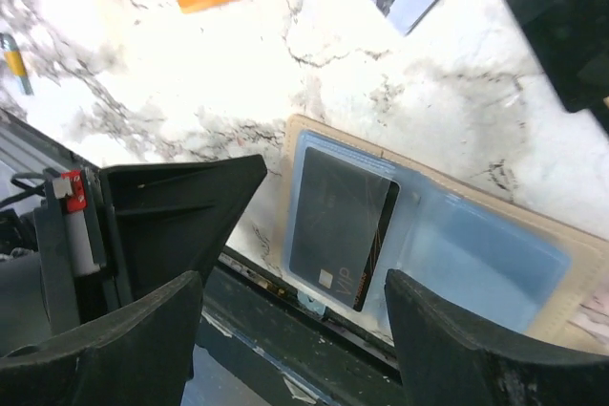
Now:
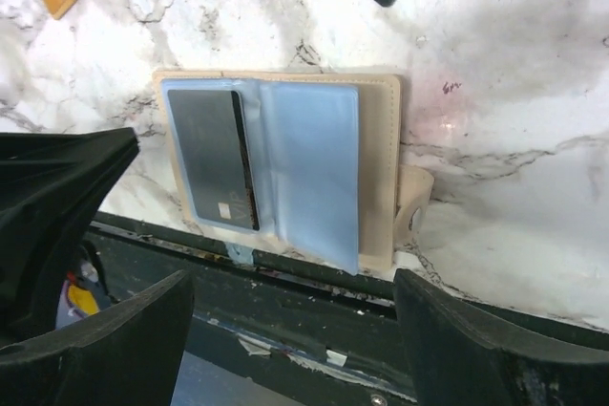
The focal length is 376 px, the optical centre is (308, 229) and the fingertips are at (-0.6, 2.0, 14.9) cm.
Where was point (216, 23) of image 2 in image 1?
[395, 98]
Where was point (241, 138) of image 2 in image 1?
[382, 227]
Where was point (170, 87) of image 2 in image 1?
[312, 144]
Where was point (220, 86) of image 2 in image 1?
[378, 170]
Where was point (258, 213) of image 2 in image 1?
[366, 296]
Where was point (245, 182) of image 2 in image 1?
[365, 267]
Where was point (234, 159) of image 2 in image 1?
[362, 239]
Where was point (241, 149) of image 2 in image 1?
[376, 236]
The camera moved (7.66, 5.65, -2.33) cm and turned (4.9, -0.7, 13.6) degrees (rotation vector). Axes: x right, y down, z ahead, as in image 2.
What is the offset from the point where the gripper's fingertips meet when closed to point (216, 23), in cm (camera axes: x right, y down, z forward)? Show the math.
Same point in image 1: (395, 98)
Lens distortion: small
With the camera's turn undone = (395, 98) rotated by (-4.9, 0.7, -13.6) degrees = (369, 116)
Parallax in x = 369 - 216 = 153 px
Pixels from centre = 369 - 308 = 61 px
Depth = (focal length * move right - pixels from centre * move ahead) / parallax = (376 * 7.66 - 61 * (-2.33)) / 153 = (2880.16 - (-142.13)) / 153 = 3022.29 / 153 = 19.8 cm
Right of the camera = (x - centre x) * depth / focal length = (216 - 308) * 19.8 / 376 = -4.8 cm
Down from the camera = (y - centre y) * depth / focal length = (23 - 229) * 19.8 / 376 = -10.8 cm
From the fingertips = (right, down, depth) - fingertips = (-4.8, -10.8, 19.8) - (-0.6, 2.0, 14.9) = (-4.2, -12.8, 4.9) cm
Between the fingers? no
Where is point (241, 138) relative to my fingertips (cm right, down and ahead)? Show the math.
Same point in image 1: (382, 227)
Lens distortion: small
With the camera's turn undone = (382, 227) rotated by (-4.9, 0.7, -13.6) degrees = (388, 241)
Parallax in x = 388 - 241 = 147 px
Pixels from centre = 388 - 308 = 80 px
Depth = (focal length * move right - pixels from centre * move ahead) / parallax = (376 * 7.66 - 80 * (-2.33)) / 147 = (2880.16 - (-186.4)) / 147 = 3066.56 / 147 = 20.9 cm
Right of the camera = (x - centre x) * depth / focal length = (241 - 308) * 20.9 / 376 = -3.7 cm
Down from the camera = (y - centre y) * depth / focal length = (138 - 229) * 20.9 / 376 = -5.1 cm
From the fingertips = (right, down, depth) - fingertips = (-3.7, -5.1, 20.9) - (-0.6, 2.0, 14.9) = (-3.1, -7.1, 6.0) cm
Between the fingers? no
